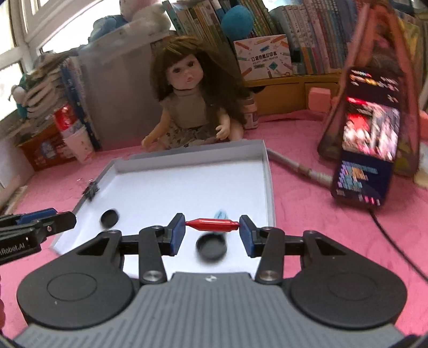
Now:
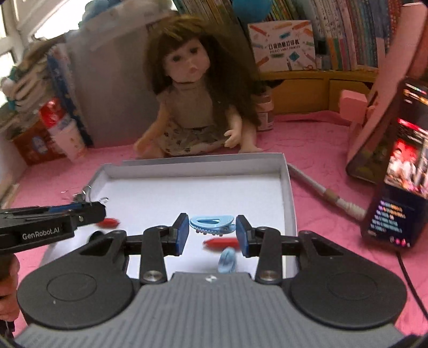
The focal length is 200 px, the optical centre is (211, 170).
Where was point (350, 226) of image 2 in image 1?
[323, 192]
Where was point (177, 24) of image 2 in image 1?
[177, 42]
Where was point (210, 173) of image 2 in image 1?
[205, 161]
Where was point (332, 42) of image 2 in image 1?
[306, 50]
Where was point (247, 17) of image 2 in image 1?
[234, 35]
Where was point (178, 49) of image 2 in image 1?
[177, 62]
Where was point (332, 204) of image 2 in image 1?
[306, 176]
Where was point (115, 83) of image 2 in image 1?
[122, 93]
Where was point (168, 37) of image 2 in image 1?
[170, 53]
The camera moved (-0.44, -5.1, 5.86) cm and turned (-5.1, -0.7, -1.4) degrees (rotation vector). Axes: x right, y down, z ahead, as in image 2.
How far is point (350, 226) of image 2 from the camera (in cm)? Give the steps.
In image 1: (323, 192)
Lens distortion: too large to triangulate
Estimated depth ≈ 17.8 cm
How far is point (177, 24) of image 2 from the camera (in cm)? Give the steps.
In image 1: (177, 42)
Lens distortion: too large to triangulate
Estimated depth ≈ 21.2 cm
